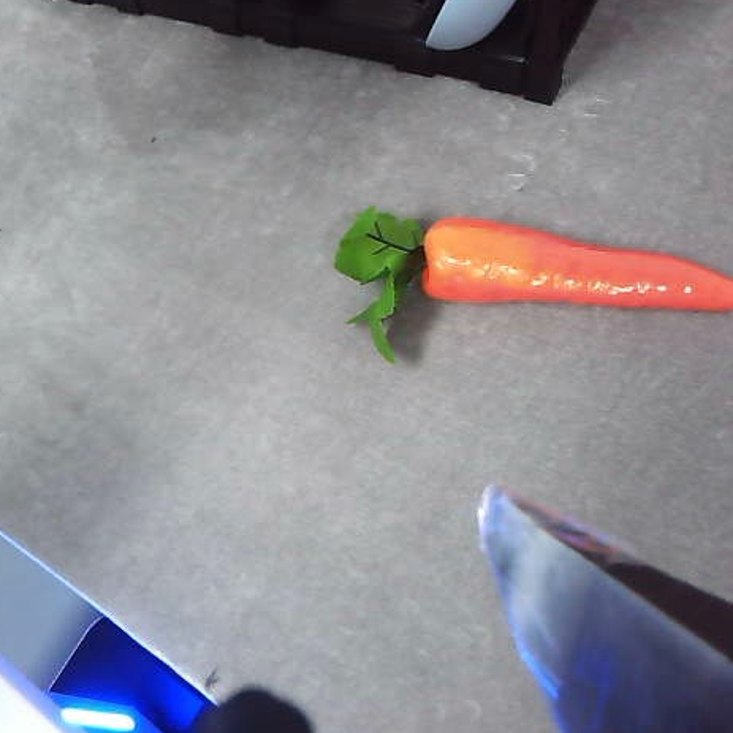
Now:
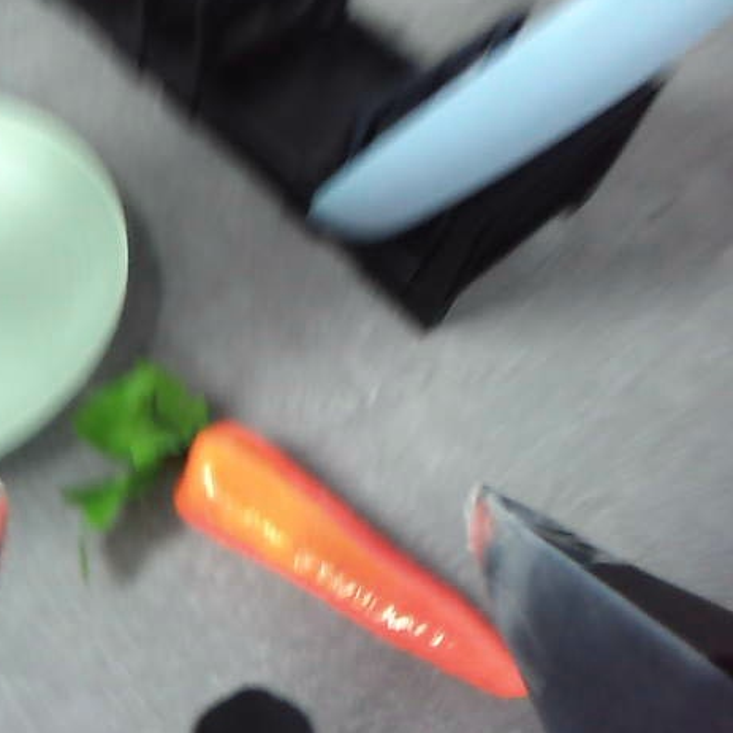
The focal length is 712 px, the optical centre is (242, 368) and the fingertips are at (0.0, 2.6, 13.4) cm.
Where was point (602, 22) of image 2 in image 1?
out of view
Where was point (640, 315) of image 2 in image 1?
[715, 14]
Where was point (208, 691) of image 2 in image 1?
[511, 399]
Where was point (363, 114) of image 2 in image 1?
out of view
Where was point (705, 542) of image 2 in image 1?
out of view
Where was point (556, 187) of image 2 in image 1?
out of view
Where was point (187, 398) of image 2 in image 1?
[400, 221]
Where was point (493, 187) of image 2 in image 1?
out of view
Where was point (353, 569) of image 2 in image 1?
[578, 267]
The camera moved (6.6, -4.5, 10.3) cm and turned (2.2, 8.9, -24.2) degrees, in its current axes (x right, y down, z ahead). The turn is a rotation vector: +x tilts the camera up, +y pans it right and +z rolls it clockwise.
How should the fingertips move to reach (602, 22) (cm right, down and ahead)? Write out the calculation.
Match in image 1: out of view, so can't triangulate
Estimated depth ≈ 17.4 cm
Right of the camera = (x − centre x) × depth ÷ focal length = (602 − 242) × 17.4 ÷ 712 = 8.8 cm
Down from the camera = (y − centre y) × depth ÷ focal length = (22 − 368) × 17.4 ÷ 712 = -8.5 cm
Offset = (right, down, depth) − fingertips = (8.8, -8.5, 17.4) − (0.0, 2.6, 13.4) = (8.8, -11.1, 4.0) cm
Between the fingers? no
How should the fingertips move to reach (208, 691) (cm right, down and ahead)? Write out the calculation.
Match in image 1: (511, 399)
Lens distortion: small
Corrected for the turn = (511, 399) rotated by (-2.2, -8.9, 24.2) degrees = (355, 505)
Parallax in y = 505 − 691 = -186 px
Pixels from centre = 505 − 368 = 137 px
Depth = (focal length × move down − pixels from centre × move ahead) ÷ parallax = (712 × (-4.5) − 137 × 10.3) ÷ (-186) = (-3204 − 1411.1) ÷ (-186) = -4615.1 ÷ (-186) = 24.8 cm
Right of the camera = (x − centre x) × depth ÷ focal length = (208 − 242) × 24.8 ÷ 712 = -1.2 cm
Down from the camera = (y − centre y) × depth ÷ focal length = (691 − 368) × 24.8 ÷ 712 = 11.3 cm
Offset = (right, down, depth) − fingertips = (-1.2, 11.3, 24.8) − (0.0, 2.6, 13.4) = (-1.2, 8.7, 11.4) cm
Between the fingers? no
